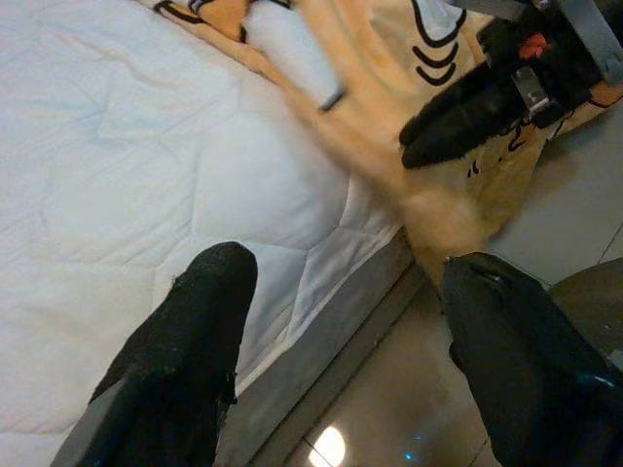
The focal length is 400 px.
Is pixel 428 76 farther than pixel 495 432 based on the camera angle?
Yes

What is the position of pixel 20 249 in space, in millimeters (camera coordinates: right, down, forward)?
(-205, 9, 276)

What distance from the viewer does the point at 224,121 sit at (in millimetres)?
315

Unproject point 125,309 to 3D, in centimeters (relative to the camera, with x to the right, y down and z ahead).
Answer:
(-12.5, 4.8, 26.1)

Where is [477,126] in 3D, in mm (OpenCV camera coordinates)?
(87, -59, 215)

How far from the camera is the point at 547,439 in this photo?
63 millimetres

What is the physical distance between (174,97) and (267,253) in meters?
0.16

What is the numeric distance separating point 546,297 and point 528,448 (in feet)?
0.09

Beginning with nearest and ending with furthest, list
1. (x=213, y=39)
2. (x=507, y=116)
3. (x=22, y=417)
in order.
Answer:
(x=507, y=116) < (x=22, y=417) < (x=213, y=39)

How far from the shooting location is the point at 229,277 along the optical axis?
0.09 meters

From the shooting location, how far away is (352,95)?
0.925ft

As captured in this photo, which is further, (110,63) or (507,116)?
(110,63)

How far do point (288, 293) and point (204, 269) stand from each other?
0.23 metres

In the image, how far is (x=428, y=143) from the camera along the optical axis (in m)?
0.24

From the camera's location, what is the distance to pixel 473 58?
0.34 m

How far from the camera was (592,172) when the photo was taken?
919 mm

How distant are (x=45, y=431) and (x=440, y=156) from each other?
0.29 metres

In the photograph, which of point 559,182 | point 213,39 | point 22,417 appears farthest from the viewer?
point 559,182

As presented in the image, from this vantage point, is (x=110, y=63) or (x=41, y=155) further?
(x=110, y=63)

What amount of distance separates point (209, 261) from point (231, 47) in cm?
29.8

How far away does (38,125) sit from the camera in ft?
1.09

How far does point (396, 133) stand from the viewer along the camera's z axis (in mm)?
274

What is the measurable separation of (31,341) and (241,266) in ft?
0.75
